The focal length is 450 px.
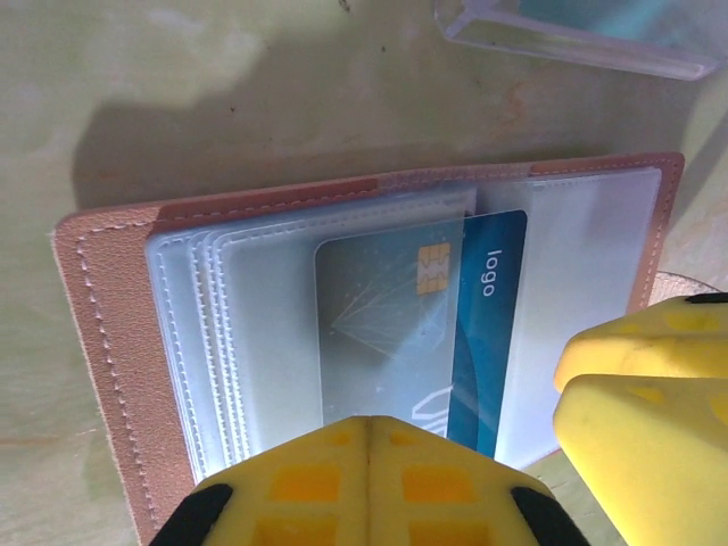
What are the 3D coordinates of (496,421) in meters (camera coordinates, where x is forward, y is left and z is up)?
(0.127, -0.038, -0.043)

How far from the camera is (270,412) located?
0.09m

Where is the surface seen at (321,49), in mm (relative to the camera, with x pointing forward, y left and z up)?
(83, 8, 42)

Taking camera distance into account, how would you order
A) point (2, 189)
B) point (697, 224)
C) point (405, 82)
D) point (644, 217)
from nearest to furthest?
point (2, 189), point (405, 82), point (644, 217), point (697, 224)

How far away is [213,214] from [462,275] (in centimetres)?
5.5

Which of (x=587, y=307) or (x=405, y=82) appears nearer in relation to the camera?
(x=405, y=82)

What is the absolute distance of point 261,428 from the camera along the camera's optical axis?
0.300ft

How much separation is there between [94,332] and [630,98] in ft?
0.49

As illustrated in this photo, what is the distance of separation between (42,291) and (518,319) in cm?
10.5

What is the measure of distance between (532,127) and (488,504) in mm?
93

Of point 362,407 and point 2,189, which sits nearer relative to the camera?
point 2,189

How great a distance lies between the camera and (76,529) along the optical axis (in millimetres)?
91

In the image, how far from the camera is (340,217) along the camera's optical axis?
8.3 cm

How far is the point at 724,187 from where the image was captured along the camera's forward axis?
7.00 inches

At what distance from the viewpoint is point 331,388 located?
0.311 feet

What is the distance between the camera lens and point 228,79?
0.08m

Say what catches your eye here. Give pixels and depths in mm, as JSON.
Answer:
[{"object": "plastic credit card", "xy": [491, 341], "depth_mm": 113}, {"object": "stitched leather card holder", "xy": [102, 341], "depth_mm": 81}]

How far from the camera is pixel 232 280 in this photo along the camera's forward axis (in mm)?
79
